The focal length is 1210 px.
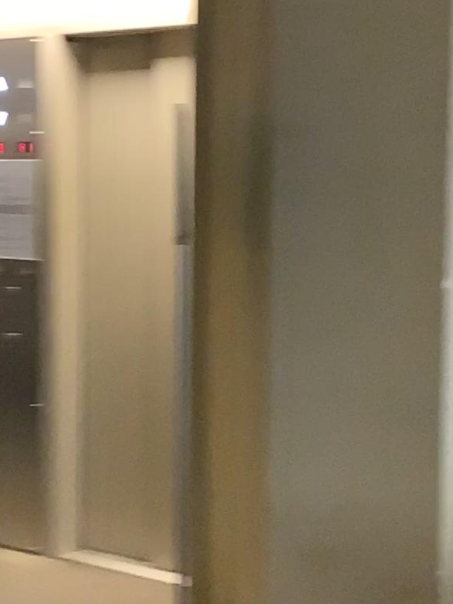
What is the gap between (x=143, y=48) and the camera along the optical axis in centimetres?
489

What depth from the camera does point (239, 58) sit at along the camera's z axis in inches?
147

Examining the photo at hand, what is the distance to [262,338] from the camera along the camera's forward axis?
3584mm

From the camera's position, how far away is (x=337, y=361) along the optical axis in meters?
3.42

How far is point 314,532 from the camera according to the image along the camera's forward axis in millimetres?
3493

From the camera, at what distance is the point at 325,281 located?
3415mm

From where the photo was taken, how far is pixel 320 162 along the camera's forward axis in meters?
3.39

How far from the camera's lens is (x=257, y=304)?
12.0 ft

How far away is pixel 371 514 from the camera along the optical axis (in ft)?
11.2
